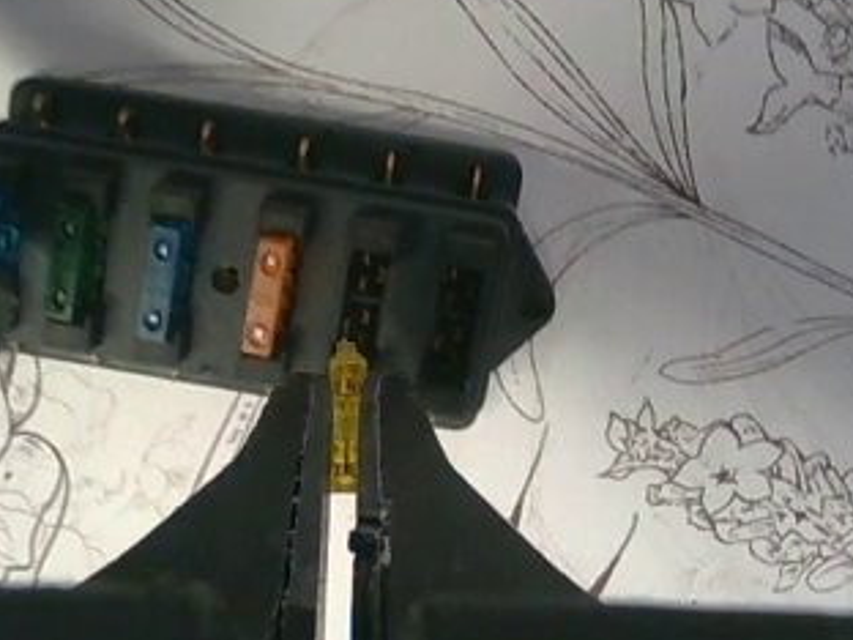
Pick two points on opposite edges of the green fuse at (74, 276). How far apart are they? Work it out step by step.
True size: about 2.0 cm
Opposite edges: (70, 324), (82, 199)
Size in pixels = sqrt((82 - 70)^2 + (324 - 199)^2) = 126 px
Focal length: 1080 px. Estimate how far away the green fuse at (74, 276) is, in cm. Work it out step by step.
Distance from the camera = focal length * true size / size in pixels = 1080 * 2.0 / 126 = 17.1 cm
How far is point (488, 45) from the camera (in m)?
0.195
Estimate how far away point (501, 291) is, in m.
0.178
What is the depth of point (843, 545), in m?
0.210
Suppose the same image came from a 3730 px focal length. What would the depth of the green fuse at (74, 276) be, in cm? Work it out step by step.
Distance from the camera = focal length * true size / size in pixels = 3730 * 2.0 / 126 = 59.2 cm
